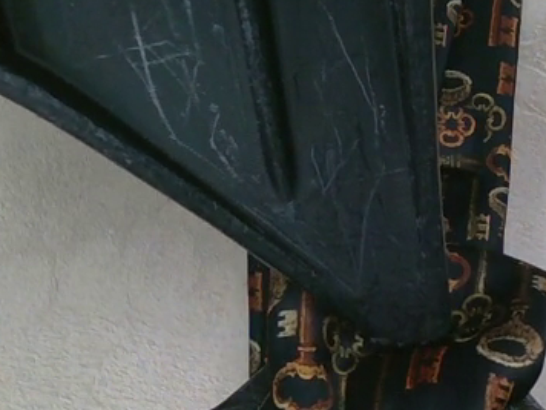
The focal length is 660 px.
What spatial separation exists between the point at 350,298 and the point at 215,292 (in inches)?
2.50

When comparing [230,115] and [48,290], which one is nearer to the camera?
[230,115]

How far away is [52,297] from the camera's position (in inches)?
6.83

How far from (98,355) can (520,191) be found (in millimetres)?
109

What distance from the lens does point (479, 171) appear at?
0.497ft

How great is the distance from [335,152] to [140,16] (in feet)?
0.105

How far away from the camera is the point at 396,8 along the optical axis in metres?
0.090

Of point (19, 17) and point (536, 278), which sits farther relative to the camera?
point (536, 278)

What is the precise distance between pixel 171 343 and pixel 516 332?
0.084 meters

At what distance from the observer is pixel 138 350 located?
0.543ft

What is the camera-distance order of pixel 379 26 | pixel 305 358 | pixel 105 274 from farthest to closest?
pixel 105 274, pixel 305 358, pixel 379 26

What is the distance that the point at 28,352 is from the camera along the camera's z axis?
17.1 cm

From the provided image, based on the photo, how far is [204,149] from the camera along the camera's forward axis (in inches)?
4.07

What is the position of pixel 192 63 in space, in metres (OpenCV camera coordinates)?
(-0.010, -0.019, 0.099)

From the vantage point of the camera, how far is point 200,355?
0.532 ft

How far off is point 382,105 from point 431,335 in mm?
42

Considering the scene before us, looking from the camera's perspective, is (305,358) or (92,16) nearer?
(92,16)

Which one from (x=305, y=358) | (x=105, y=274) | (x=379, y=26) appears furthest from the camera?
(x=105, y=274)

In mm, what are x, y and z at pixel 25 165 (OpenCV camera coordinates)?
(-60, -9, 184)

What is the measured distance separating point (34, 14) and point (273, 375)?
0.067 metres

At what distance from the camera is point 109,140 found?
10.2 cm

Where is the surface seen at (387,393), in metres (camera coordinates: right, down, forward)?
(0.020, 0.033, 0.112)

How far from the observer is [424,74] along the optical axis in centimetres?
9.3
